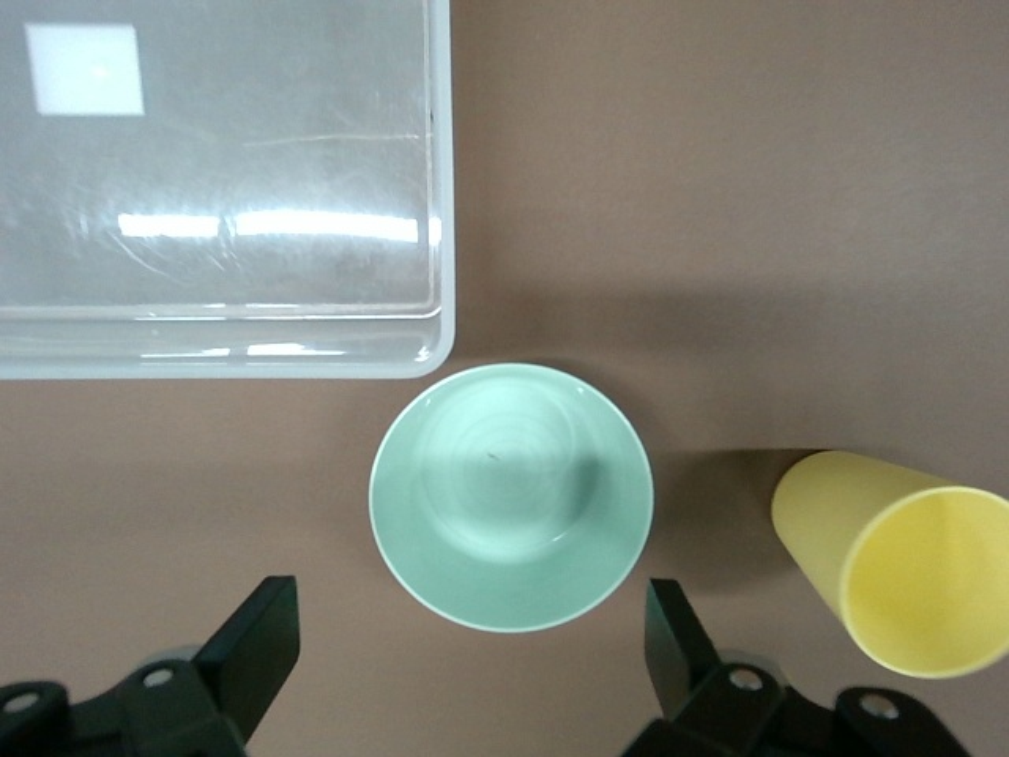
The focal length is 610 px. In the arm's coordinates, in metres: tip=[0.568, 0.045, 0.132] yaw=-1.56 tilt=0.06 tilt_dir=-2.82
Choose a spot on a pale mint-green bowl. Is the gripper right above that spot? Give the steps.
Pale mint-green bowl: pixel (513, 473)
Where the gripper would land: (483, 473)
Error right in the picture: about 0.015 m
Error up in the picture: about 0.000 m
Picture right, in the arm's axes = (cos(yaw), sin(yaw)) = (cos(-1.56), sin(-1.56)) = (0.011, -1.000)
Picture up, in the arm's axes = (-sin(yaw), cos(yaw)) = (1.000, 0.011)
Move = error right * picture right + error up * picture up = 0.015 * (0.011, -1.000) + 0.000 * (1.000, 0.011) = (0.000, -0.015) m
Goal = tip + move = (0.568, 0.045) + (0.000, -0.015) = (0.568, 0.030) m
Distance to move = sqrt(0.000^2 + (-0.015)^2) = 0.015 m
Lined up (within 0.02 m)? 0.015 < 0.02, so yes
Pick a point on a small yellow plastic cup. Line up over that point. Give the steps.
Small yellow plastic cup: pixel (902, 548)
Where the gripper would land: (483, 473)
Error right in the picture: about 0.194 m
Error up in the picture: about -0.032 m
Picture right, in the arm's axes = (cos(yaw), sin(yaw)) = (cos(-1.56), sin(-1.56)) = (0.011, -1.000)
Picture up, in the arm's axes = (-sin(yaw), cos(yaw)) = (1.000, 0.011)
Move = error right * picture right + error up * picture up = 0.194 * (0.011, -1.000) + (-0.032) * (1.000, 0.011) = (-0.030, -0.194) m
Goal = tip + move = (0.568, 0.045) + (-0.030, -0.194) = (0.538, -0.149) m
Distance to move = sqrt((-0.030)^2 + (-0.194)^2) = 0.196 m
Lined up to begin with (within 0.02 m)? 0.196 >= 0.02, so no
